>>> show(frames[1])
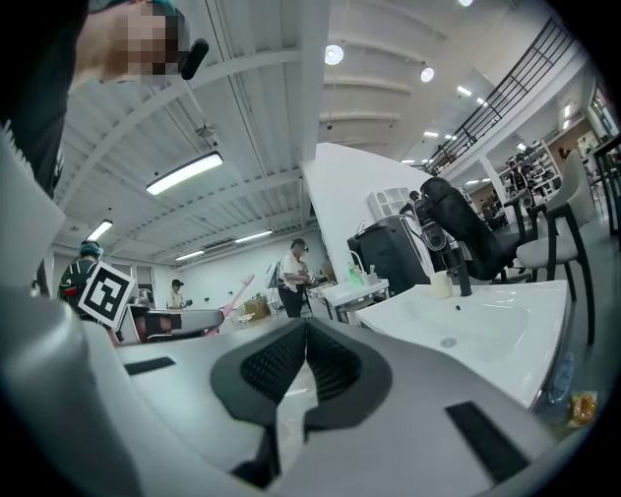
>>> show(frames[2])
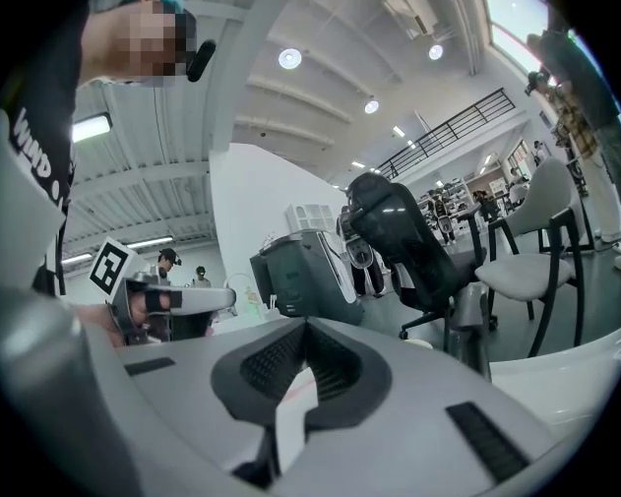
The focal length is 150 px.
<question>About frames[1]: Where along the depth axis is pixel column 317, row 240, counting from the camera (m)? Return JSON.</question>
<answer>{"answer_m": 4.9}</answer>
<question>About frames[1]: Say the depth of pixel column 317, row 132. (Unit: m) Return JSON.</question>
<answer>{"answer_m": 1.6}</answer>
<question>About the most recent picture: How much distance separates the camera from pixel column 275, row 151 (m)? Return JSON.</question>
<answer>{"answer_m": 5.7}</answer>
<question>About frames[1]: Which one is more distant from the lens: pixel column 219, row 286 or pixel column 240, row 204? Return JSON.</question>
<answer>{"answer": "pixel column 219, row 286"}</answer>
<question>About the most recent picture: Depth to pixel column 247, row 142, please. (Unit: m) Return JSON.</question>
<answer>{"answer_m": 4.7}</answer>
